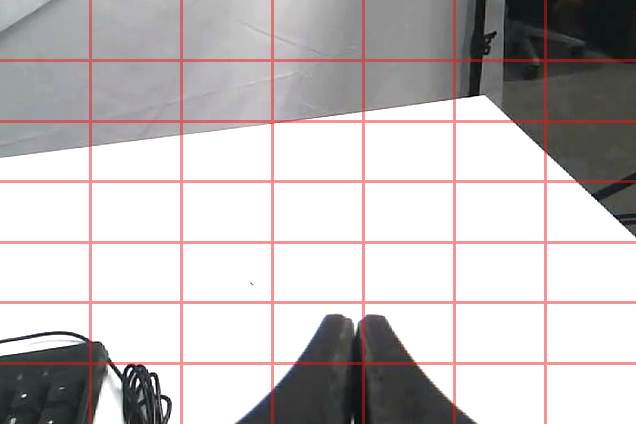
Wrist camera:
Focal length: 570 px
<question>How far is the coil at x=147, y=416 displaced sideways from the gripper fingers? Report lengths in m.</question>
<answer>left by 0.117</answer>
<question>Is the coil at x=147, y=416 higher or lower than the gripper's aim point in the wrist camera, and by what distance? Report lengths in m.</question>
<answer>down by 0.149</answer>
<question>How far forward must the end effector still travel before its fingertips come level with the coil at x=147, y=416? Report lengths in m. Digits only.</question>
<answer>0.176</answer>
